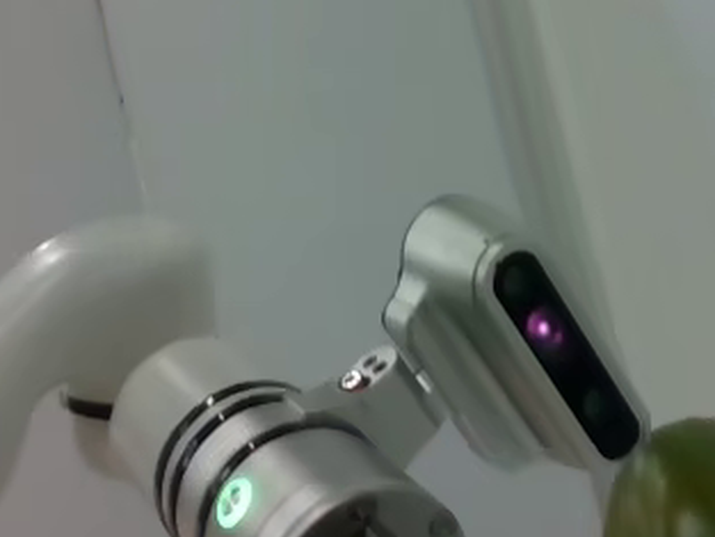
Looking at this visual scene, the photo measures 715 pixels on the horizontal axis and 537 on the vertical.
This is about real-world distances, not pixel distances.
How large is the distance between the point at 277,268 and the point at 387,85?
0.602 ft

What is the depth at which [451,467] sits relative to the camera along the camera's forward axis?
1.145 m

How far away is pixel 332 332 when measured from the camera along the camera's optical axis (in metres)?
1.170

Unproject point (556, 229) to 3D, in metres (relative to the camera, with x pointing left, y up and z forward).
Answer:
(-0.171, 0.033, 1.178)

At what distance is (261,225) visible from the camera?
1.192 meters

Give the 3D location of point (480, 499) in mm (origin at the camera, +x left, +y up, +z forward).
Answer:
(-101, -190, 1139)

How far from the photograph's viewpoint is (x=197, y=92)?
3.991 ft

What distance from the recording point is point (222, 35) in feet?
4.006

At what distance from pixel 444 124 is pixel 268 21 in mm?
181

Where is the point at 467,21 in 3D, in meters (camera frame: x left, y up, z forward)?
(-0.094, 0.214, 1.188)

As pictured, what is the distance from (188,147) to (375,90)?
0.554 ft

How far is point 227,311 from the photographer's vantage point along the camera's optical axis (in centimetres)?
118.7

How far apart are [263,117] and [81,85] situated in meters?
0.160

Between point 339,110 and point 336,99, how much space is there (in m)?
0.010

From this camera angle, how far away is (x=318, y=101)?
1.200m

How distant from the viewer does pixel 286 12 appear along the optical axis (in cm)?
121.5

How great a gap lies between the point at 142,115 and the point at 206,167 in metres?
0.074

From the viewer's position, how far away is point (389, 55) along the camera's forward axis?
3.925ft
